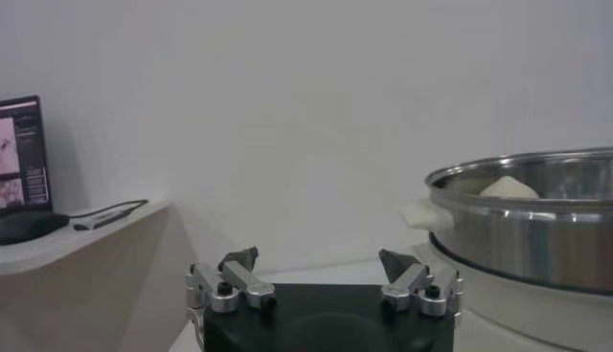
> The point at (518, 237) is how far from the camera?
26.3 cm
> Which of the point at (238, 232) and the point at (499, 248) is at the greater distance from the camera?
The point at (238, 232)
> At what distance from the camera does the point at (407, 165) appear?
67.2 cm
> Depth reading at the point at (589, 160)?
41.4 cm
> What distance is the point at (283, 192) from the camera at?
70.1 cm
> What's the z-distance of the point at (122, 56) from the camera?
69.5 cm
